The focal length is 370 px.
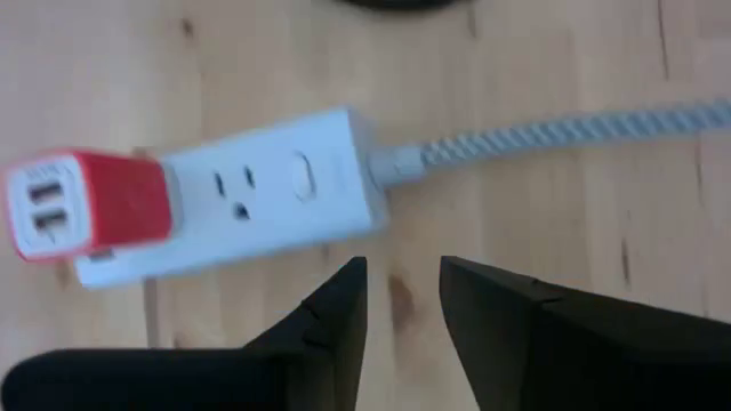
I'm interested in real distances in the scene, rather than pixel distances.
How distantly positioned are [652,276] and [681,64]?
87mm

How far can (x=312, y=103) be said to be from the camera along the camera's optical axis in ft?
0.576

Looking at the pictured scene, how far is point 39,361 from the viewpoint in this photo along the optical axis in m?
0.034

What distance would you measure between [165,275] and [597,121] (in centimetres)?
21.0

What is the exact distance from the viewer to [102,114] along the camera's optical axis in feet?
0.643

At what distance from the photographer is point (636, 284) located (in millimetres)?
153

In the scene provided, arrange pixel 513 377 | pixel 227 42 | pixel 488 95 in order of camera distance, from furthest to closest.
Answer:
pixel 227 42
pixel 488 95
pixel 513 377

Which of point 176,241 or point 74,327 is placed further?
point 74,327

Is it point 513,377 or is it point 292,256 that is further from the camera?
point 292,256

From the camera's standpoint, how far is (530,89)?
0.159 meters

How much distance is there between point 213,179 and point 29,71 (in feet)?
0.517

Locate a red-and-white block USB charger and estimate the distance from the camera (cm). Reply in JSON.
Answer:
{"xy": [87, 206], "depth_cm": 10.6}

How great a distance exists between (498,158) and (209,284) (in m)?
0.152

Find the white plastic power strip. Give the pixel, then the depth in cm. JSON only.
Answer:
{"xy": [268, 187], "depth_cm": 13.7}

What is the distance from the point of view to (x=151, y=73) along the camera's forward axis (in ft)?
0.625

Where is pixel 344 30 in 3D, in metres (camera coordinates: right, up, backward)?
(-0.011, 0.083, -0.172)

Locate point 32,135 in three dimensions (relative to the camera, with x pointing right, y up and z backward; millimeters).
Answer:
(-187, 40, -204)

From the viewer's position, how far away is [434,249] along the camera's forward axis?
0.167 metres

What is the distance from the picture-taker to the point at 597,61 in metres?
0.154
